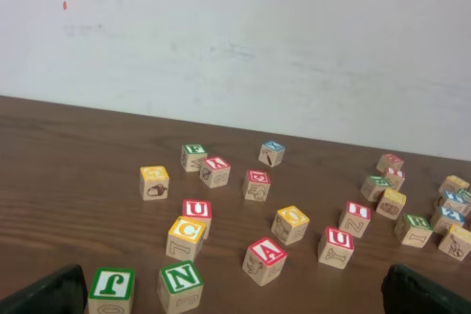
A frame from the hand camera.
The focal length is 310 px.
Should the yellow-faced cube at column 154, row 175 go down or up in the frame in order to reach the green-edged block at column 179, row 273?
down

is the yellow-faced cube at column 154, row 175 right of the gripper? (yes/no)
no

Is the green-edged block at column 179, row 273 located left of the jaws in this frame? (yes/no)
yes

